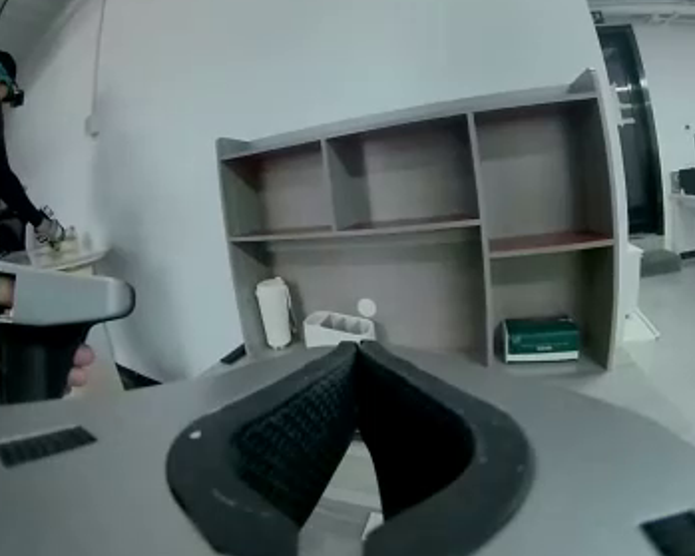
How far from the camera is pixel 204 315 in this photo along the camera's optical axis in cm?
108.7

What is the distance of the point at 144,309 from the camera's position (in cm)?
125.7

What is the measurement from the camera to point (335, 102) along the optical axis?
0.676 m

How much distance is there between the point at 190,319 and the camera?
1.131m

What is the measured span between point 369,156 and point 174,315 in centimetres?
101.1

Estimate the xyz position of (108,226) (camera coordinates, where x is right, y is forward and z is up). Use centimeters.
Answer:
(-115.7, 123.5, 18.6)

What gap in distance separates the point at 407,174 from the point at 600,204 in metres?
0.425

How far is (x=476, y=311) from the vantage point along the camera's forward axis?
2.338 ft

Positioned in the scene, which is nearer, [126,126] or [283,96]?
[283,96]

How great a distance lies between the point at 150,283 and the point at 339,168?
40.38 inches

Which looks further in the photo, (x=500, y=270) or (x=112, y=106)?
(x=112, y=106)

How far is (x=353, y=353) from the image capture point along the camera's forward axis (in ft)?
0.368

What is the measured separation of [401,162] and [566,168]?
15.02 inches

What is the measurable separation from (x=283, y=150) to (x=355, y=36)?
1.170ft

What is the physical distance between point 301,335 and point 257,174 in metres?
0.496

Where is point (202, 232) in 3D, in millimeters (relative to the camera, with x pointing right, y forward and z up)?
(-501, 977, 139)

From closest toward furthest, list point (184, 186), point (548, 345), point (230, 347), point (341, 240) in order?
1. point (548, 345)
2. point (341, 240)
3. point (184, 186)
4. point (230, 347)

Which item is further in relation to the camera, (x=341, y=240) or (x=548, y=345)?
(x=341, y=240)

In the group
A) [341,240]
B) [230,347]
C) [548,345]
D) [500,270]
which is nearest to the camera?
[548,345]

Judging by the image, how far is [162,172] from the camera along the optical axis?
3.247 ft

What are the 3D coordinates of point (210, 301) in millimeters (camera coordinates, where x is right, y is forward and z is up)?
(-488, 1052, -100)

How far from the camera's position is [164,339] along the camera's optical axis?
1.249 m

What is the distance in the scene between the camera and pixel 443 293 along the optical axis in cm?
73.0
